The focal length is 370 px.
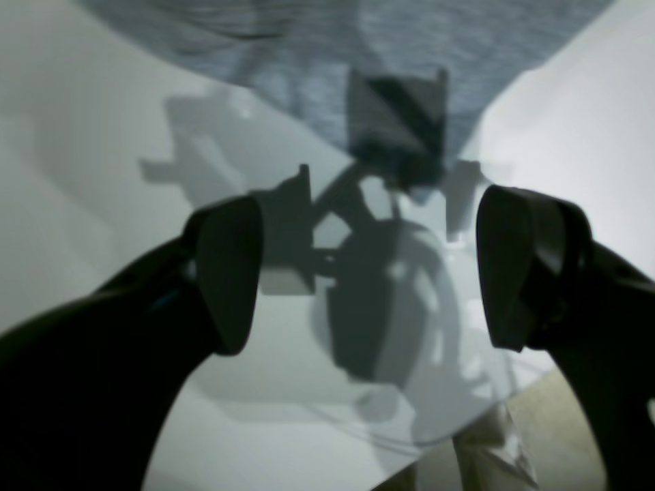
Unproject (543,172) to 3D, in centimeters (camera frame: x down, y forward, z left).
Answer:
(-4.0, 19.0, -11.8)

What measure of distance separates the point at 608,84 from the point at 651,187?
0.06 meters

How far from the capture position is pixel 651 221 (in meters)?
0.19

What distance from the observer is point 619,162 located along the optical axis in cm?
17.8

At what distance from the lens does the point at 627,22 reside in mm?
154

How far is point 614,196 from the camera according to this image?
185 millimetres

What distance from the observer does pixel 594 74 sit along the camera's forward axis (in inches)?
6.51

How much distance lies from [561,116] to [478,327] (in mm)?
137

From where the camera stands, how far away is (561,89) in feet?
0.56

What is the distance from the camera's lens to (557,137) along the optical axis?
18.1 centimetres

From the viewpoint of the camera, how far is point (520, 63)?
171 mm

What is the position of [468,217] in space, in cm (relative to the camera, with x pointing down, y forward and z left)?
(-1.6, 21.0, -8.4)

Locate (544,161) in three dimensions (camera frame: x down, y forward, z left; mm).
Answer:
(-46, 187, -118)

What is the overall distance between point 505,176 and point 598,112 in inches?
2.11

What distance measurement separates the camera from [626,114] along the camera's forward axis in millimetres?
168

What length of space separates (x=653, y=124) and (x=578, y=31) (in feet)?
0.20
